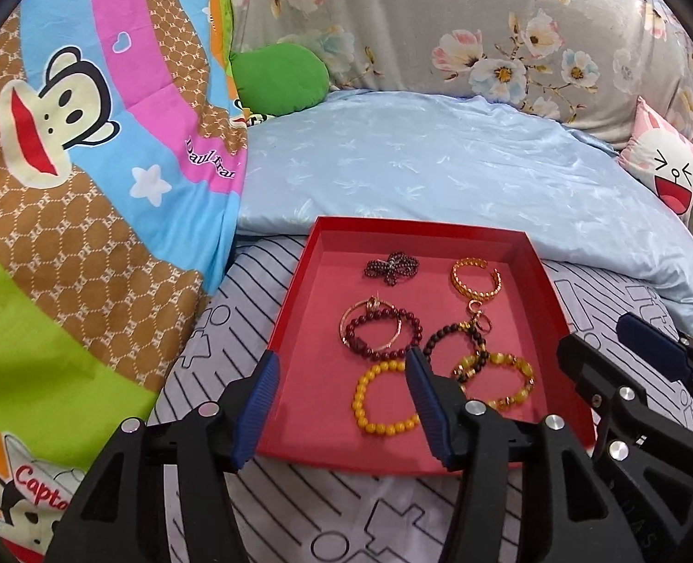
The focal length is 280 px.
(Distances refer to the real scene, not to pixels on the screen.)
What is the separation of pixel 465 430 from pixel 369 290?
0.223 m

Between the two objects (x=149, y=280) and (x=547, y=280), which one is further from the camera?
(x=149, y=280)

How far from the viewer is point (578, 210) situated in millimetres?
339

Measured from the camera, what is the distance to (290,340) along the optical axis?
0.235 meters

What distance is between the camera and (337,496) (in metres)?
0.156

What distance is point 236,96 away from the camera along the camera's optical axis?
580 mm

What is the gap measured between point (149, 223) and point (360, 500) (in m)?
0.354

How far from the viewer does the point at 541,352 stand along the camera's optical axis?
0.213 metres

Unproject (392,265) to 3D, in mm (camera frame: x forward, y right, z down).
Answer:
(294, 49, -17)

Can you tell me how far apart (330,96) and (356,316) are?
878 mm

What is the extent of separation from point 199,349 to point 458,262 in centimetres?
28.9

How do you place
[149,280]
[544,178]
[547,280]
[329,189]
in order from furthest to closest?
1. [544,178]
2. [329,189]
3. [149,280]
4. [547,280]

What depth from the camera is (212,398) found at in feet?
0.684

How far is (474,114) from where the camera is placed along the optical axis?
699 mm

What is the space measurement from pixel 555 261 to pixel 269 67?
88.3cm

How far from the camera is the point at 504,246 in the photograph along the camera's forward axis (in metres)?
0.294

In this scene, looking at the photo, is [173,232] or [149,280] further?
[173,232]

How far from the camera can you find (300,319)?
26.1cm

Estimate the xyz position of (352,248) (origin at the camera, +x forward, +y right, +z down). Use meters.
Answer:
(0.326, 0.007, -0.039)

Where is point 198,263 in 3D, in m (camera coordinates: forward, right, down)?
(0.300, -0.173, -0.021)

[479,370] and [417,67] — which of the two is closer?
[479,370]

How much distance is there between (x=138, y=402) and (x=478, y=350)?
0.327 meters

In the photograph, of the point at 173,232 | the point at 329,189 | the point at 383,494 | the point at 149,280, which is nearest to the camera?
the point at 383,494
